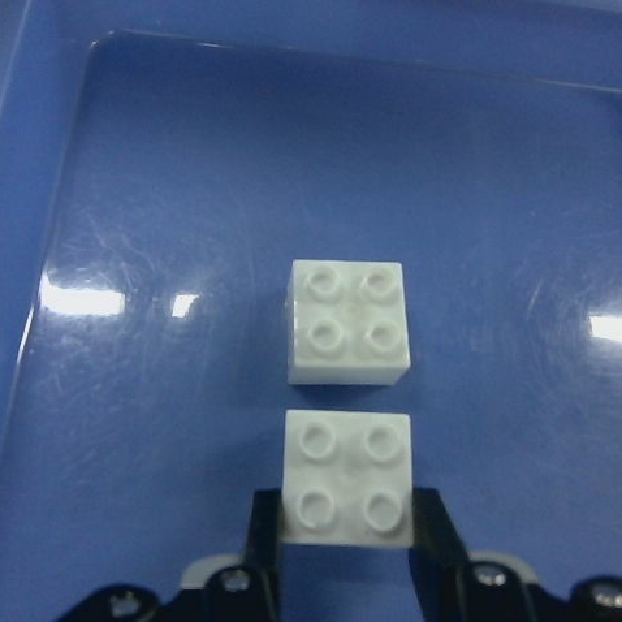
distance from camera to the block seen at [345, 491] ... 147mm
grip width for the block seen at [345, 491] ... 31mm
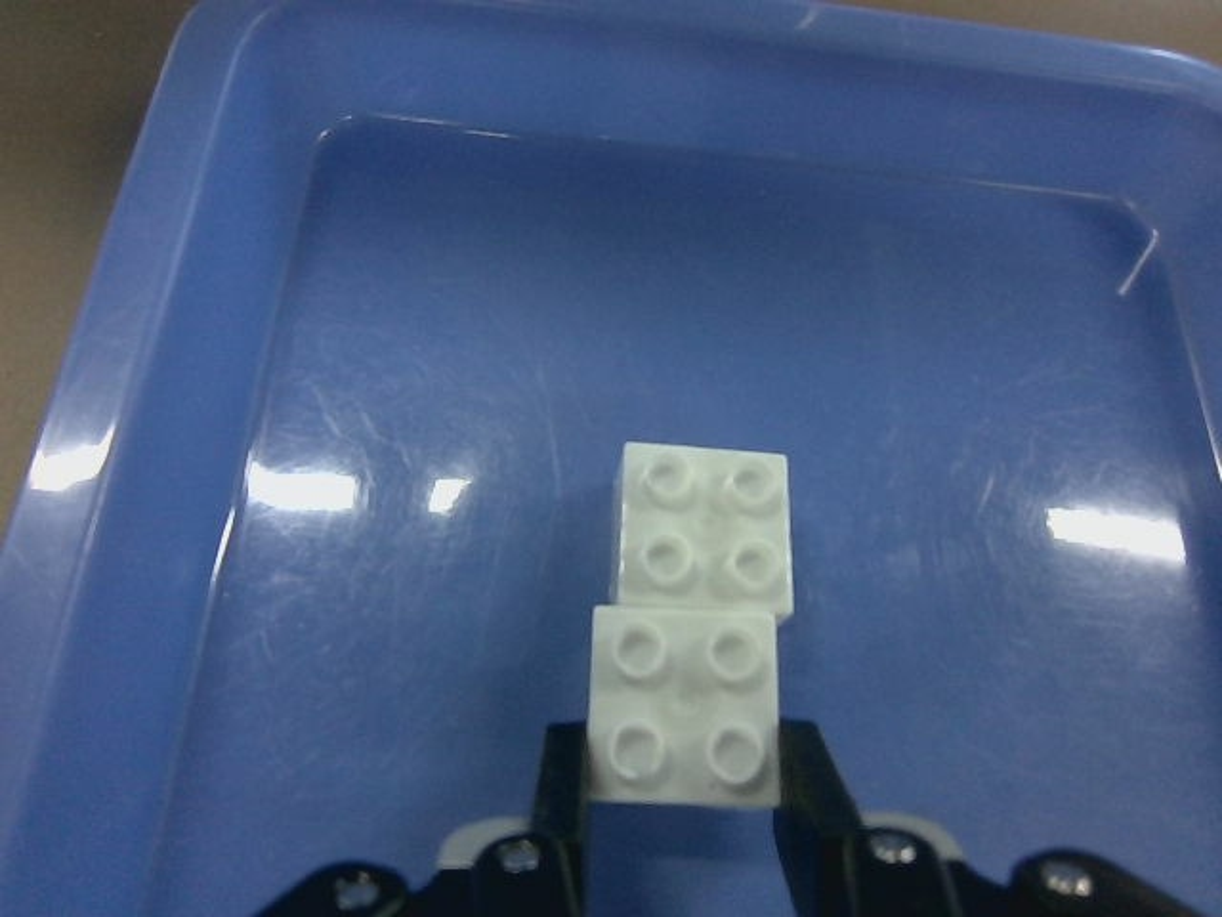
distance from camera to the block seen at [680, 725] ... 146mm
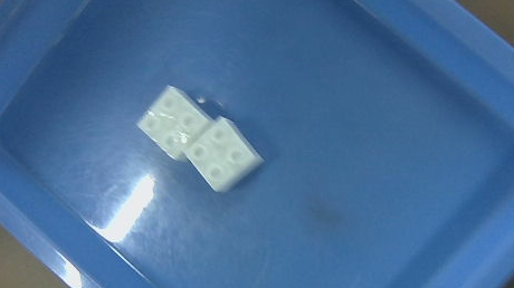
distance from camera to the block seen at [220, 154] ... 309mm
